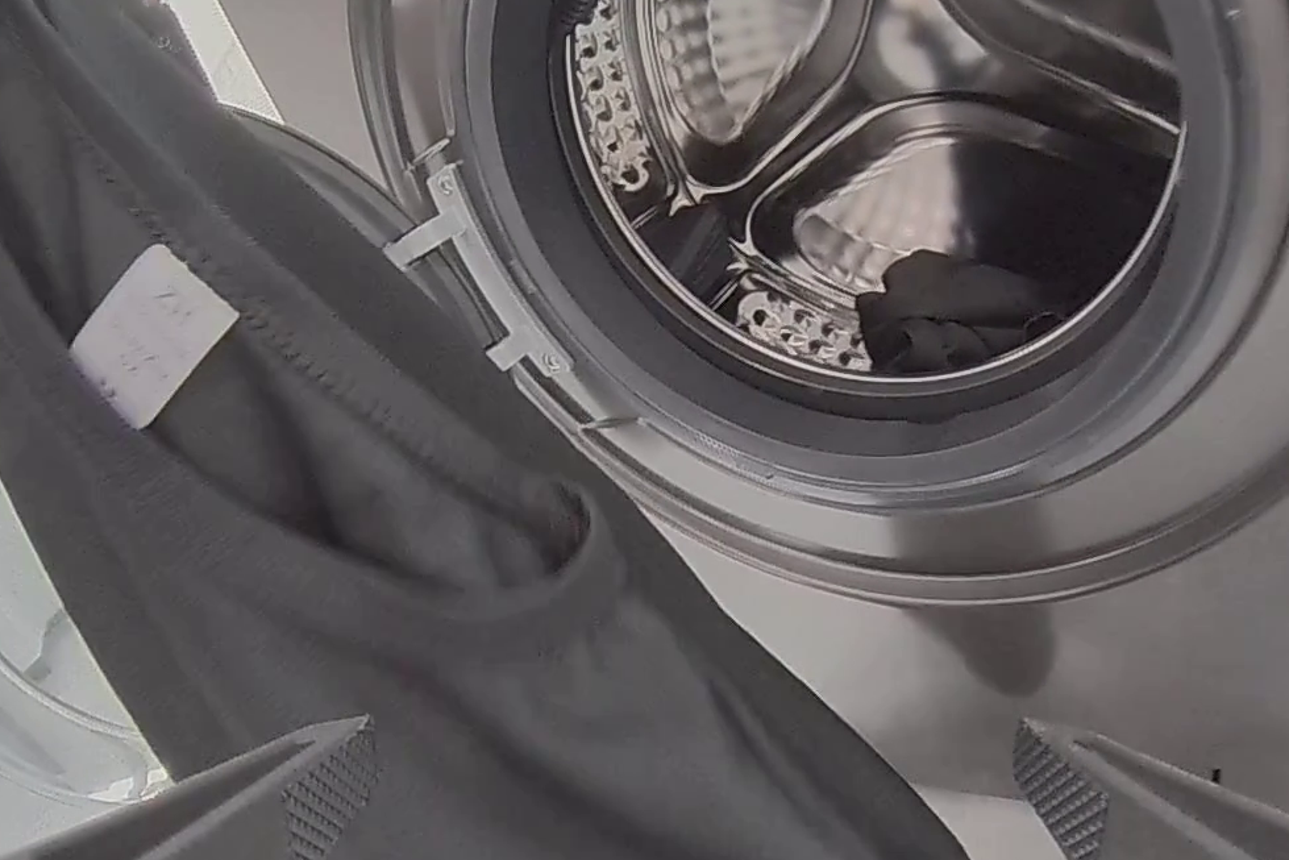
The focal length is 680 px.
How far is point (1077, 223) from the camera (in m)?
0.462
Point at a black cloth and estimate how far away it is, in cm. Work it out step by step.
Pixel: (943, 311)
Endpoints: (861, 328), (1043, 285)
Size in the image = √((1043 − 861)² + (328 − 285)²) = 187 px
Real size ≈ 11.0 cm
Distance from the camera = focal length × real size / size in the image = 680 × 11.0 / 187 = 40.0 cm
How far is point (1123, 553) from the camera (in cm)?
26.3
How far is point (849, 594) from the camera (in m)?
0.363
